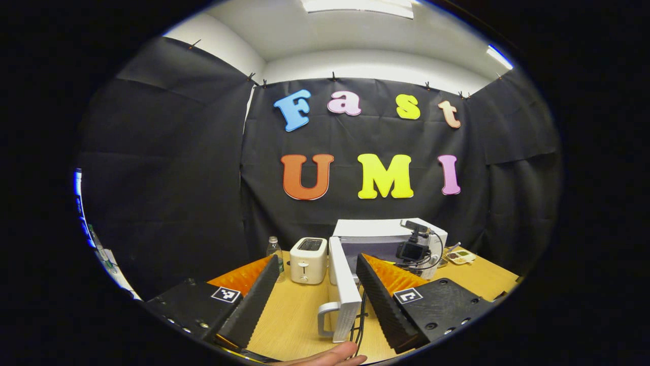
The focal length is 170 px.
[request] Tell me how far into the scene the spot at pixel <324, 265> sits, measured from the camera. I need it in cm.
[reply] 51.5cm
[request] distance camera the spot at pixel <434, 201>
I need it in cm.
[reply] 79.3cm
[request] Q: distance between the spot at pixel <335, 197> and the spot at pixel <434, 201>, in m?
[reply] 0.595m
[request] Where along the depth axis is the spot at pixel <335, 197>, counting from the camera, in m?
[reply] 0.860m
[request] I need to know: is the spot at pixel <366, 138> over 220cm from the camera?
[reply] nope
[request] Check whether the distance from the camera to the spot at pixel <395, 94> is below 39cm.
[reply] nope
